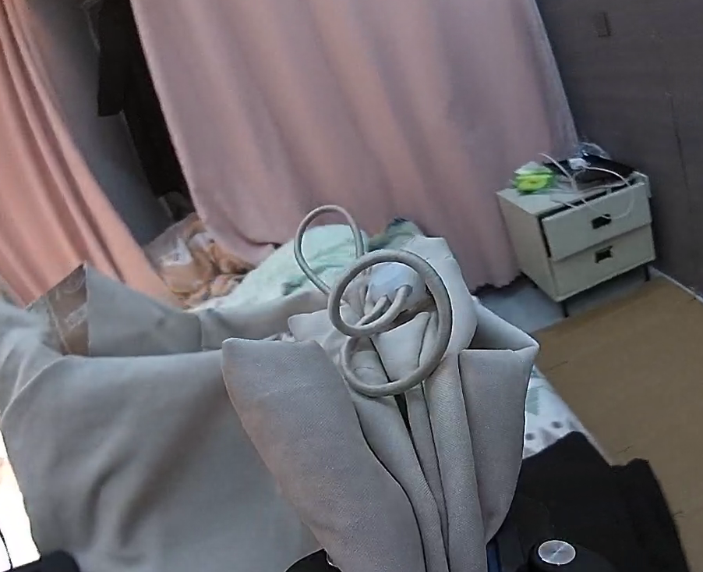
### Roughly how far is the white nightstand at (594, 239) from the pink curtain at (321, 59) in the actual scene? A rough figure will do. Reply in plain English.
The pink curtain at (321, 59) lies at a distance from the white nightstand at (594, 239) of about 4ft.

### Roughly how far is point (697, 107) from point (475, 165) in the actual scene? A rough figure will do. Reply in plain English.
Point (475, 165) lies at a distance from point (697, 107) of about 3ft.

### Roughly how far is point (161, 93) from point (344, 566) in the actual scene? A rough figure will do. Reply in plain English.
Point (344, 566) lies at a distance from point (161, 93) of about 6ft.

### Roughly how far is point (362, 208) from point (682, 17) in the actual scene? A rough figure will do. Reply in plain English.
Point (682, 17) lies at a distance from point (362, 208) of about 4ft.

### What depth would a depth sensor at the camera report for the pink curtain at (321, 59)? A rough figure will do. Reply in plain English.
Along the camera's viewing axis, the pink curtain at (321, 59) is 5ft out.

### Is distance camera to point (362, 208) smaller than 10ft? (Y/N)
Y.

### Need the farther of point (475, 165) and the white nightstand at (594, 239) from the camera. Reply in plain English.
Checking point (475, 165) against the white nightstand at (594, 239), the farther from the camera turns out to be point (475, 165).

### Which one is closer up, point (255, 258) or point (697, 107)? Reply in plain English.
Between point (255, 258) and point (697, 107), the one that comes first in depth is point (697, 107).

